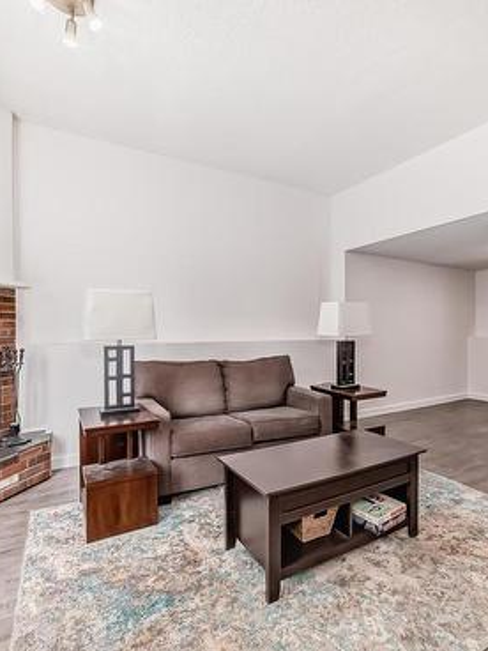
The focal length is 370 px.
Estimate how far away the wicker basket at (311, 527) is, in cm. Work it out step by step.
Edges: (292, 532), (336, 516)
Real size ≈ 22.1 cm
Size in the image = √((336 - 292)² + (532 - 516)²) = 47 px
Distance = focal length × real size / size in the image = 370 × 22.1 / 47 = 174.0 cm
